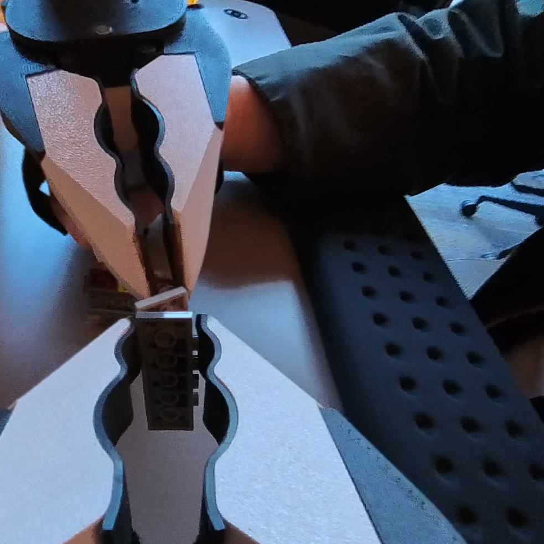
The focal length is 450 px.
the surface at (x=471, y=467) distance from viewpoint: 20.4 centimetres
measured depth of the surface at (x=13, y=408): 8.1 centimetres
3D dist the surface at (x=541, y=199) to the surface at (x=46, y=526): 266.5 centimetres
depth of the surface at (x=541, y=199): 243.1 centimetres
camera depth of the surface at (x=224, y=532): 6.3 centimetres
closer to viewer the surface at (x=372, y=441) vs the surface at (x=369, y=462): The surface at (x=369, y=462)
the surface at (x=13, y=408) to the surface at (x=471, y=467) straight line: 19.4 centimetres
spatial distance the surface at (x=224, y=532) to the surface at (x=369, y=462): 3.1 centimetres
